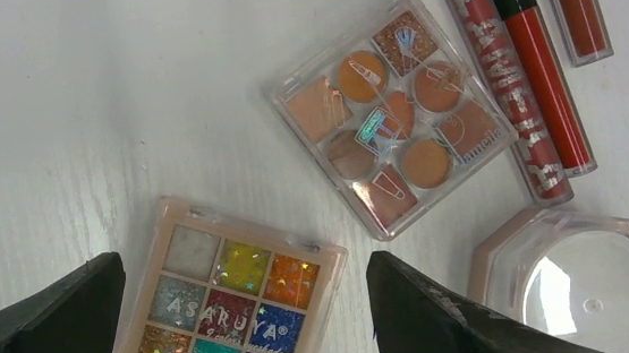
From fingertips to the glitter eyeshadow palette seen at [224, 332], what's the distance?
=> 4.4 centimetres
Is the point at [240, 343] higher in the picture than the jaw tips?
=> no
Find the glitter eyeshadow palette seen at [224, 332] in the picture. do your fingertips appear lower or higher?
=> higher
